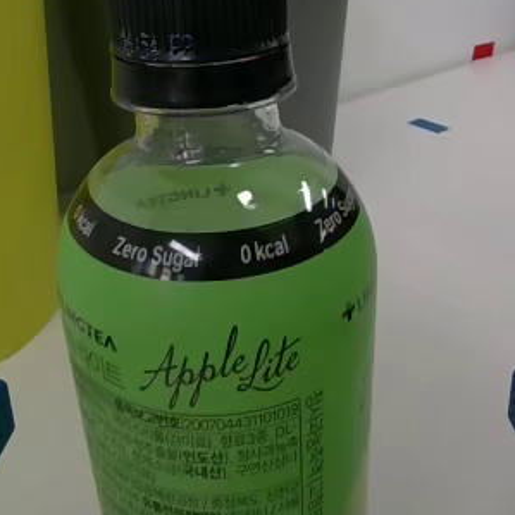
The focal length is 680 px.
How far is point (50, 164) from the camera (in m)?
0.359
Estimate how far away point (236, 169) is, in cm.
11.4
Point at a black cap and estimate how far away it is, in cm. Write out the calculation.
Position in the image: (204, 28)
Endpoints: (110, 34), (287, 26)
Apparent size = sqrt((287 - 110)^2 + (34 - 26)^2) = 177 px
True size ≈ 2.9 cm
Depth = focal length * true size / apparent size = 680 * 2.9 / 177 = 11.1 cm
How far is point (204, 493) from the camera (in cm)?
12.3
